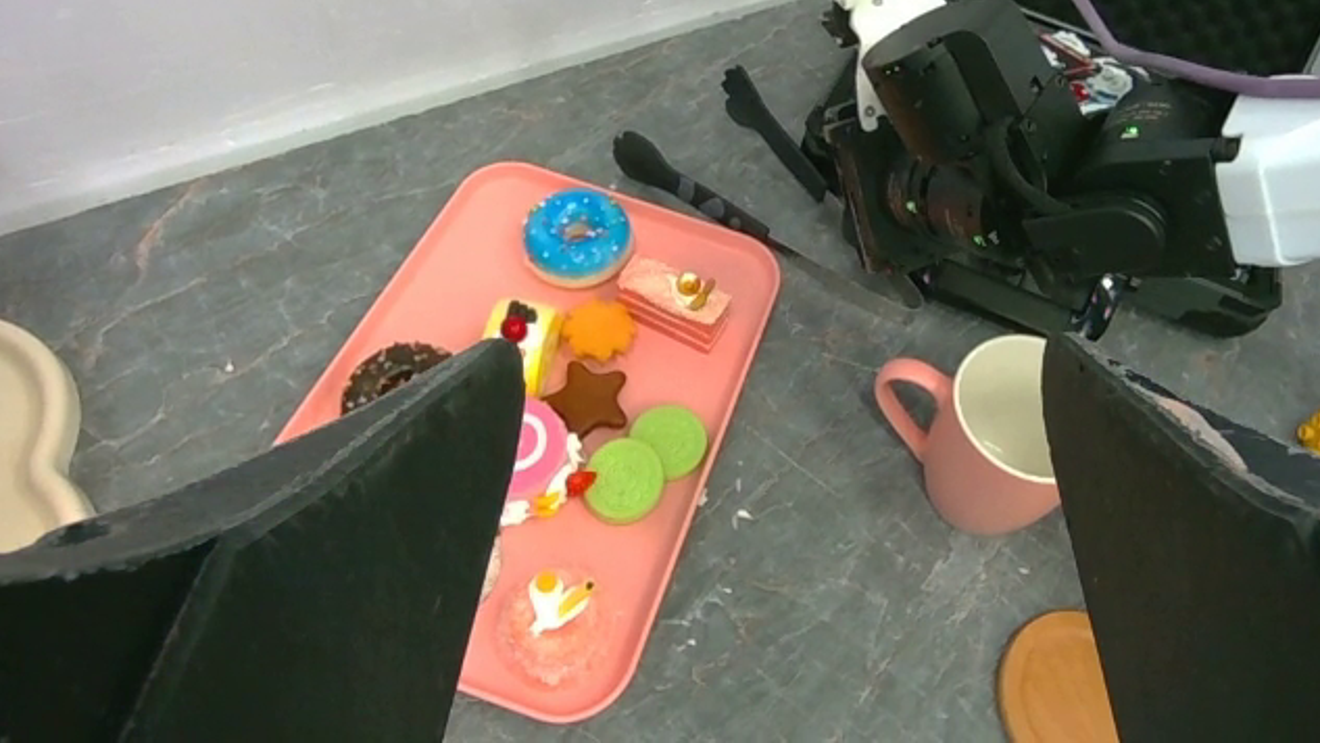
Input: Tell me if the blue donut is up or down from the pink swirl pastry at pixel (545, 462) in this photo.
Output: up
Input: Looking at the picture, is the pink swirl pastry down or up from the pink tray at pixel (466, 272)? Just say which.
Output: down
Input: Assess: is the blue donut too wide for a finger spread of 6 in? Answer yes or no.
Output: no
